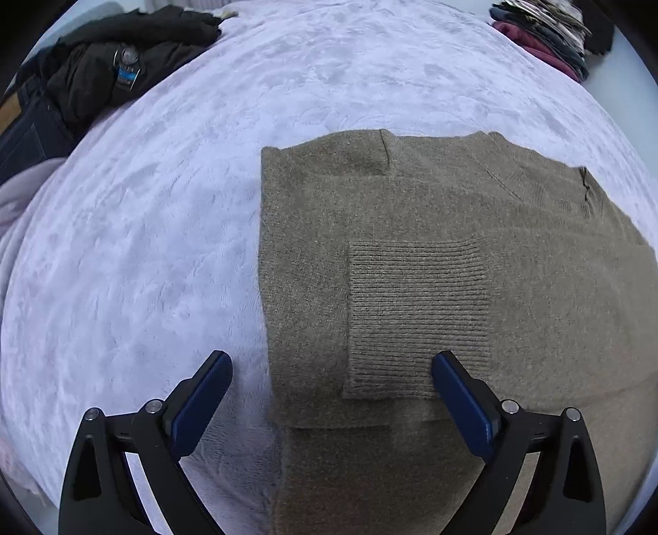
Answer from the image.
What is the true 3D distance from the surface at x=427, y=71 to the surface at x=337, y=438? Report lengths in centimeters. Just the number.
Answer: 36.1
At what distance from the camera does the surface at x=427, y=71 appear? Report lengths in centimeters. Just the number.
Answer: 21.1
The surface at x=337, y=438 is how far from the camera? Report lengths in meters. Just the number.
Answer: 0.103
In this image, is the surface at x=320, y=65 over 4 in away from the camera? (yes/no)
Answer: Yes
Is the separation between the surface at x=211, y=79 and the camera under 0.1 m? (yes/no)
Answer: No
